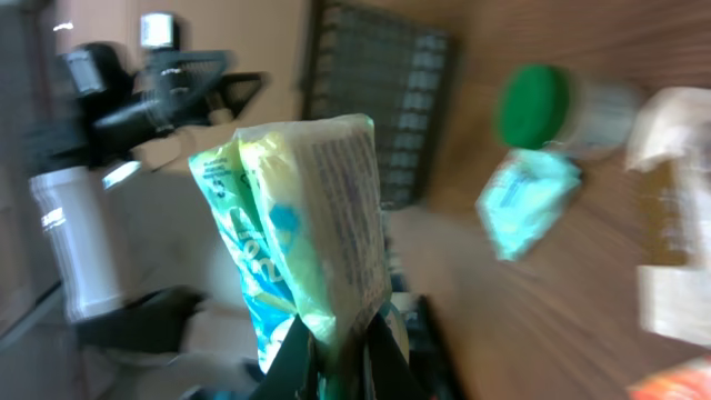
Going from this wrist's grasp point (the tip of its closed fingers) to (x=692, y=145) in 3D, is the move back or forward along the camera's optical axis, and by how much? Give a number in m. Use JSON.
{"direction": "forward", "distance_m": 0.111}

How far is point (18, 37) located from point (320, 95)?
3.411 meters

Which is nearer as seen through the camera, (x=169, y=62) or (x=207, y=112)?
(x=169, y=62)

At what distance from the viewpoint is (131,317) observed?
42.5cm

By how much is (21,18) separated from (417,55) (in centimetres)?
350.6

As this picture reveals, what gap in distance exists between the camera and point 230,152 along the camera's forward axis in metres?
0.077

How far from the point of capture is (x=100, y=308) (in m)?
0.423

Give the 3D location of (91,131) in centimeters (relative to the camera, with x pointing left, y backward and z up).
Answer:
(31.1, -42.6, 8.0)

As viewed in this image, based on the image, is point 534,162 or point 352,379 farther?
point 534,162

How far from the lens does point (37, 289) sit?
303.6 centimetres

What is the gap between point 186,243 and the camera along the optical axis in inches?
126.72

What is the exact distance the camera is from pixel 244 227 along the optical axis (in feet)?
0.273

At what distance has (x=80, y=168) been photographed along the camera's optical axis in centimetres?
42.0

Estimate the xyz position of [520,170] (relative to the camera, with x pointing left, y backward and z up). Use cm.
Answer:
(-16.6, -35.5, 2.8)

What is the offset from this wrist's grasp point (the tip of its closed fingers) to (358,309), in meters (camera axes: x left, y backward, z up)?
(-0.001, 0.016, 0.011)

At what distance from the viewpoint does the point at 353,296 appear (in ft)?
0.253

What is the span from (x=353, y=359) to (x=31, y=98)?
3844mm

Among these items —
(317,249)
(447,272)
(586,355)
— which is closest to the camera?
(317,249)

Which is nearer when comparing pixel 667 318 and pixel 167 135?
pixel 667 318

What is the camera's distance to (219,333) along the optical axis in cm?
44.6

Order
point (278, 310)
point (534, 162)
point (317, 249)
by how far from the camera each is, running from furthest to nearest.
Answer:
point (534, 162) → point (278, 310) → point (317, 249)

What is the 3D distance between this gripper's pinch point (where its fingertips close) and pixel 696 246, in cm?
21.0

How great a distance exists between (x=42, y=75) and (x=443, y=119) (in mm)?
3489

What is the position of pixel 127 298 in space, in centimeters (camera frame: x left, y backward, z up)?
(27.6, -43.8, -12.2)

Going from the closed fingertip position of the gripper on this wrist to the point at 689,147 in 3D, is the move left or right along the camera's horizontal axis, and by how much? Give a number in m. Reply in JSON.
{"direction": "right", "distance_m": 0.195}

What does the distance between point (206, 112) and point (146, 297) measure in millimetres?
245

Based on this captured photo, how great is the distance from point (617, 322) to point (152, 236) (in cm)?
351.2
